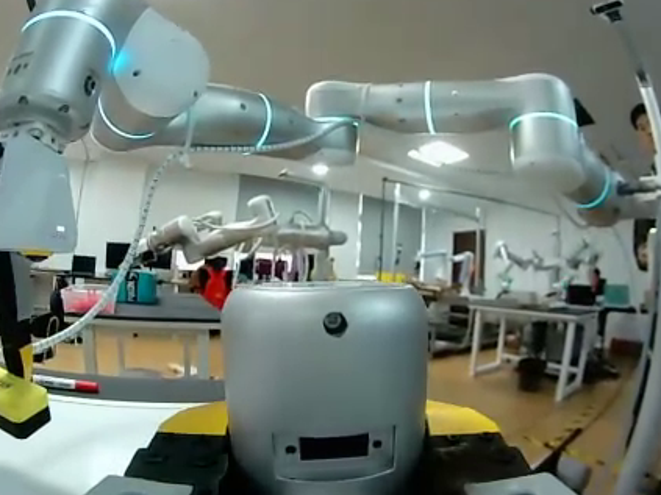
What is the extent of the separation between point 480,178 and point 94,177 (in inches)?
217.97

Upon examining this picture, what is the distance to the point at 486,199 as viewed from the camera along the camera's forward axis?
4.67 m

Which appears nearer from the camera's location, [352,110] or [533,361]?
[352,110]

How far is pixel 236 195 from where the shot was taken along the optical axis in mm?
4589

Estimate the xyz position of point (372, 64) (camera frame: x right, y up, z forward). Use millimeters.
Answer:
(336, 1488, 2380)

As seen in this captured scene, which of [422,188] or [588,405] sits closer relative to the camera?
[588,405]

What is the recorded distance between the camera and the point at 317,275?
7.214 ft

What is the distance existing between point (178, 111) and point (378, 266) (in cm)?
444.3

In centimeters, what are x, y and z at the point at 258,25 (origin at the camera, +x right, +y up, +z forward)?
(-51.3, 159.0, 193.7)

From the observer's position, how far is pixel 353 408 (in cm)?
6.4

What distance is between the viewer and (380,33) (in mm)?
1981

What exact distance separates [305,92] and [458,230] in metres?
3.61

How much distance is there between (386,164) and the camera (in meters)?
4.57

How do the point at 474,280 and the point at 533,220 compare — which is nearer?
the point at 533,220

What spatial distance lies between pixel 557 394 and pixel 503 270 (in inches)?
57.33

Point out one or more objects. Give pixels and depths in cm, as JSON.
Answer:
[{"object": "probe", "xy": [324, 456], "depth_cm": 6.3}]

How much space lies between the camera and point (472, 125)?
1.638ft

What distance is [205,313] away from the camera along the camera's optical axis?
1.44 metres
